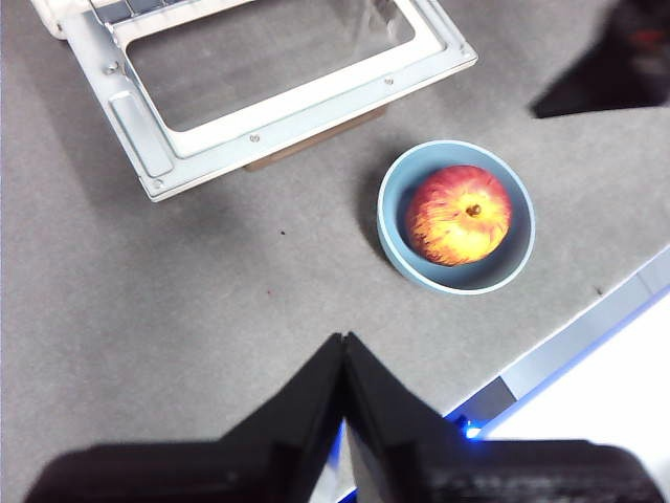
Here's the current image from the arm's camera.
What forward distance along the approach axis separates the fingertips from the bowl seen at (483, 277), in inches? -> Roughly 8.9 inches.
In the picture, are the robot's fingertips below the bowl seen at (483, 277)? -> Yes.
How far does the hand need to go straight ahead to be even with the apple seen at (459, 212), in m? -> Roughly 0.219 meters.
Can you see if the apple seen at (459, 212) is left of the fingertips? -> No.
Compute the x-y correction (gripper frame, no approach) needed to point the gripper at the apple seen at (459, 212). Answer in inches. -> 3.2 inches to the right, then 0.8 inches down.
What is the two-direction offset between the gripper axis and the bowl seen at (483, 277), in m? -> 0.105 meters to the right, then 0.073 meters down.
